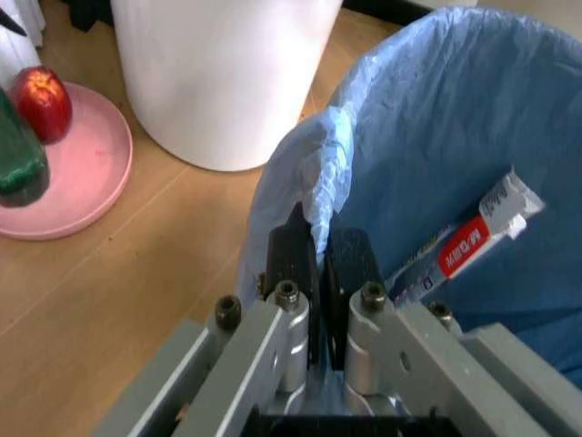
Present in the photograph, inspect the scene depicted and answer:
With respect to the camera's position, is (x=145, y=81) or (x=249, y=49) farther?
(x=145, y=81)

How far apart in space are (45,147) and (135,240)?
171mm

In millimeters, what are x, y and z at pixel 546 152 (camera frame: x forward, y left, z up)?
(188, -166, 32)

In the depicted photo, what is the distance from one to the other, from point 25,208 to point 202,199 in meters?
0.238

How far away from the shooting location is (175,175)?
0.507 m

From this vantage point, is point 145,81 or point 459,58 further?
point 145,81

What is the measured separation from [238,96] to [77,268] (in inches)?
11.29

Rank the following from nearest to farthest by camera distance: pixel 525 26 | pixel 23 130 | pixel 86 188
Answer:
pixel 525 26 → pixel 23 130 → pixel 86 188

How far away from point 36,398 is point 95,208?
190 millimetres

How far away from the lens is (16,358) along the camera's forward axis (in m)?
0.345

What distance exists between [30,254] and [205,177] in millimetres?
256

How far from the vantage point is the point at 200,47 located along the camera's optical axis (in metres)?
0.374

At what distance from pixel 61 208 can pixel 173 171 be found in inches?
6.40

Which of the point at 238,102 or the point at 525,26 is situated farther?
the point at 238,102

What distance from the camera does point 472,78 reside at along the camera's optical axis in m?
0.181

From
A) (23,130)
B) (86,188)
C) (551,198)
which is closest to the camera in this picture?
(551,198)

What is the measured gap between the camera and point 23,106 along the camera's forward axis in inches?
15.53

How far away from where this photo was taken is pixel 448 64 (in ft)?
0.586

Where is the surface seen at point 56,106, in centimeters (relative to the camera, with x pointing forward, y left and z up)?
(41.8, 33.3, 12.1)

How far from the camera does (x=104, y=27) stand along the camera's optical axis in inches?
22.79

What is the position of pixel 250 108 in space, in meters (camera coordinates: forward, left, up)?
(0.446, 0.058, 0.125)

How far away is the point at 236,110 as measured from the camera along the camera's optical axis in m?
0.442

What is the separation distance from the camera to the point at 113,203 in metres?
0.439
